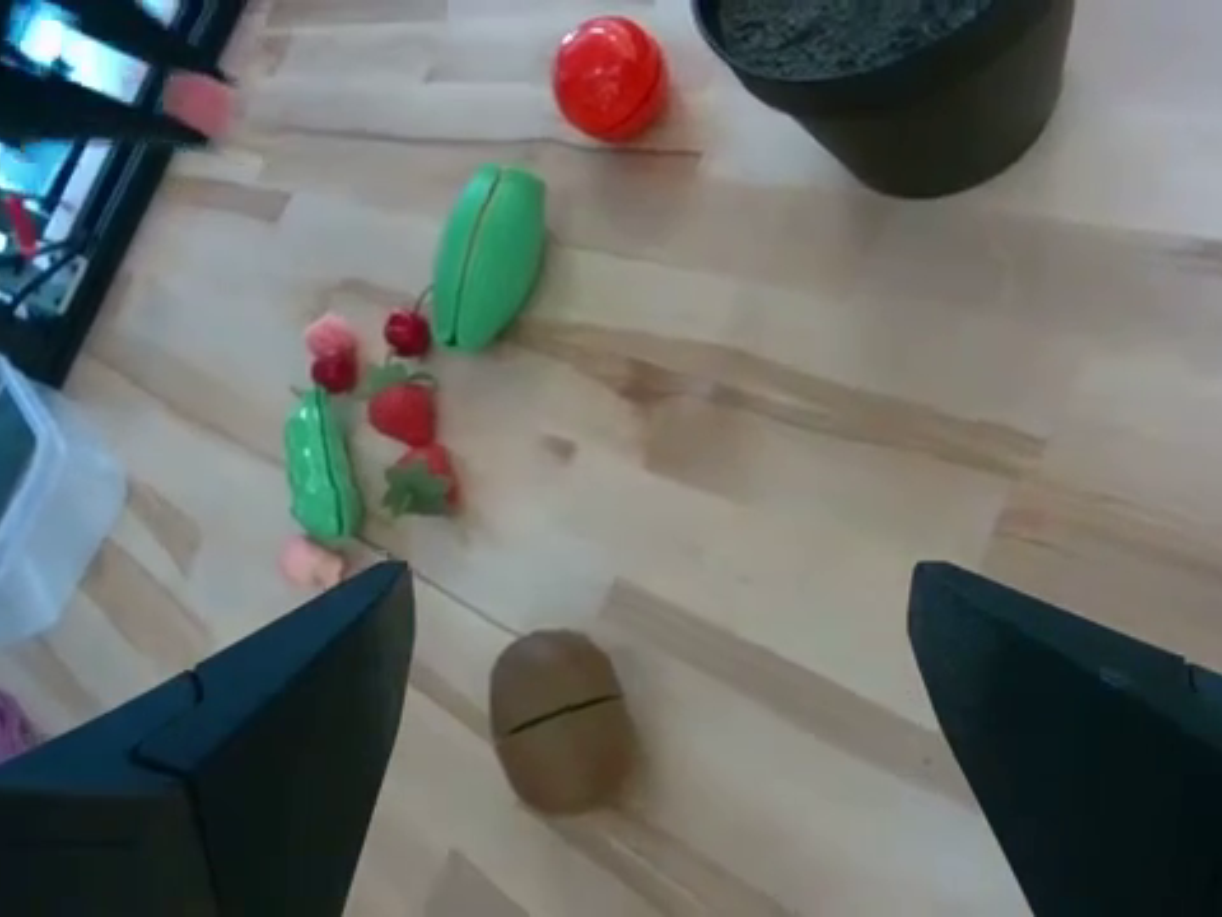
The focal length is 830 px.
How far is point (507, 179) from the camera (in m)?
0.387
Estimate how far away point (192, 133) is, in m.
0.375
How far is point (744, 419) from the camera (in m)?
0.325
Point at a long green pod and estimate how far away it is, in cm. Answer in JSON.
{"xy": [324, 500], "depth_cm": 41.2}
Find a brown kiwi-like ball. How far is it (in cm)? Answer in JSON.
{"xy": [563, 724], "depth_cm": 28.3}
